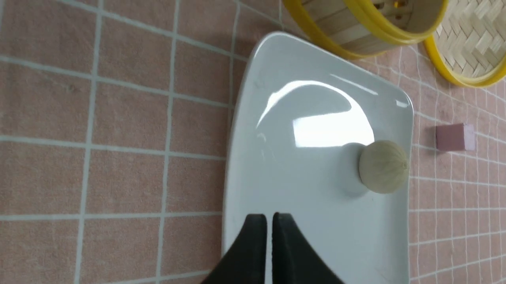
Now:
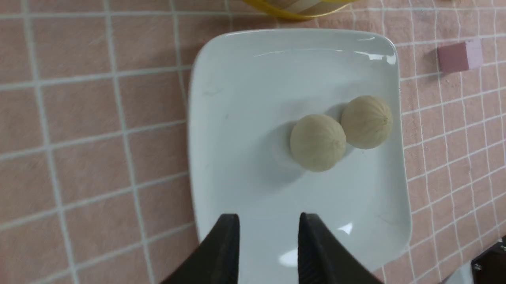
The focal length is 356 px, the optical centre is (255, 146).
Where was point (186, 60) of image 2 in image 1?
[239, 50]
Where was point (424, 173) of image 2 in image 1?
[417, 243]
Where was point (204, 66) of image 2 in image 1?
[263, 58]
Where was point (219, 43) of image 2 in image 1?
[280, 43]
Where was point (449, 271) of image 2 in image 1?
out of view
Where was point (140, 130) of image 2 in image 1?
[186, 99]
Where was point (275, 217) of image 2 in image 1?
hidden
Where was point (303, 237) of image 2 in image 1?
on the gripper
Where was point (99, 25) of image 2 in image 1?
out of view
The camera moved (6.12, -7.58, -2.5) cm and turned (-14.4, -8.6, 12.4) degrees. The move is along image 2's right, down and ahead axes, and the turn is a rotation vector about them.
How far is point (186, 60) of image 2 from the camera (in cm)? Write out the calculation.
Same point in image 1: (239, 50)
Lens distortion: small
With the camera's turn undone = (239, 50) rotated by (14.4, 8.6, -12.4) degrees = (261, -54)
Shift in y = -54 − 60 = -114 px
Pixels from centre = -54 − 146 = -200 px
Depth = (focal length × move down − pixels from centre × move ahead) / shift = (356 × (-7.58) − (-200) × (-2.5)) / (-114) = (-2698.48 − 500) / (-114) = -3198.48 / (-114) = 28.1 cm
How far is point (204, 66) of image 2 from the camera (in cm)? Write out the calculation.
Same point in image 1: (263, 58)
Lens distortion: small
With the camera's turn undone = (263, 58) rotated by (14.4, 8.6, -12.4) degrees = (289, -52)
Shift in y = -52 − 66 = -118 px
Pixels from centre = -52 − 146 = -198 px
Depth = (focal length × move down − pixels from centre × move ahead) / shift = (356 × (-7.58) − (-198) × (-2.5)) / (-118) = (-2698.48 − 495) / (-118) = -3193.48 / (-118) = 27.1 cm
